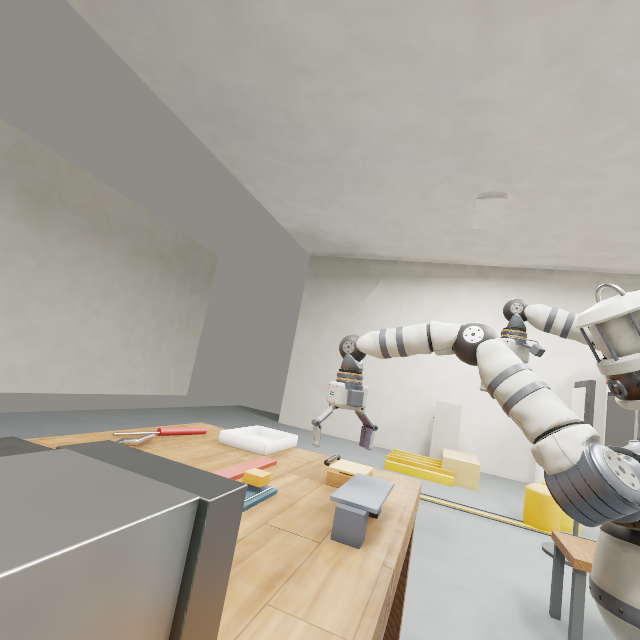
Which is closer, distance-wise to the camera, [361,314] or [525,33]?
[525,33]

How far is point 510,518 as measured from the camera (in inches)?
155.56

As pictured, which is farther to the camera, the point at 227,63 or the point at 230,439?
the point at 227,63

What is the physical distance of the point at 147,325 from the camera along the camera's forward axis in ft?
27.209

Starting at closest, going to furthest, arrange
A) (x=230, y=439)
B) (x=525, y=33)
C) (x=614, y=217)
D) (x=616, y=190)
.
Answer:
(x=230, y=439)
(x=525, y=33)
(x=616, y=190)
(x=614, y=217)

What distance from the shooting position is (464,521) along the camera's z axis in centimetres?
362.2

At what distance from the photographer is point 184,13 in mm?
2974

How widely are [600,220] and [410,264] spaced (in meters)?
3.351

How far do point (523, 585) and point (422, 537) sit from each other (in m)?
0.756

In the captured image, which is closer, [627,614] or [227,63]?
[627,614]

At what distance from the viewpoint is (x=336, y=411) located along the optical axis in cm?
753.3

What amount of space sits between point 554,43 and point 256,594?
12.221 feet

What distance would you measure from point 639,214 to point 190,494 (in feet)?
20.094

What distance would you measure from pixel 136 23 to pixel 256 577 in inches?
166.08

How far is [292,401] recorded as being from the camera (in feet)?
25.894

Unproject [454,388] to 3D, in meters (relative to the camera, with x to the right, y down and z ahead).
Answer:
(2.552, 1.300, 6.884)

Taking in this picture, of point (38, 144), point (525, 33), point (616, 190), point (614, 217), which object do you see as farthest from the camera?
point (38, 144)

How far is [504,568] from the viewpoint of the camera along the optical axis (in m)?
2.719

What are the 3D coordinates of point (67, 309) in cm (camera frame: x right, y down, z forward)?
(-456.4, -19.0, 655.7)

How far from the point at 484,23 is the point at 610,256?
4855mm

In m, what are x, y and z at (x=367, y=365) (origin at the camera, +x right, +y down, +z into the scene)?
(0.984, 0.943, 7.515)

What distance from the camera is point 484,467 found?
21.199 ft

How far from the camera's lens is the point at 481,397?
21.990 ft
